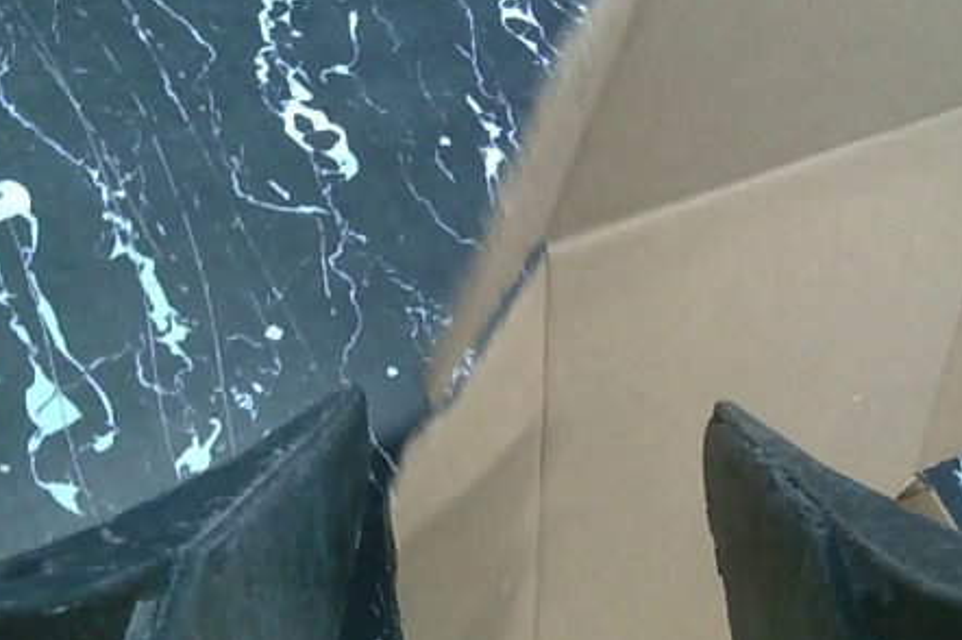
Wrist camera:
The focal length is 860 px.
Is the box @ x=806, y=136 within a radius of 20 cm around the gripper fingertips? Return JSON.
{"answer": true}
